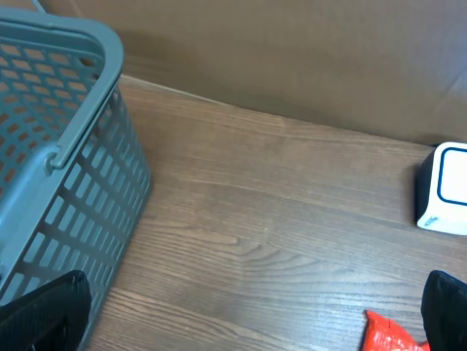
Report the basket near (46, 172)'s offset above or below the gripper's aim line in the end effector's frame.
1.9 inches down.
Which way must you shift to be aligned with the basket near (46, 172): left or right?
Left.
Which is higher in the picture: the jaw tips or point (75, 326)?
The jaw tips.
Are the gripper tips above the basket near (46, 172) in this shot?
No.
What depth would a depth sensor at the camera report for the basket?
11.0 inches.
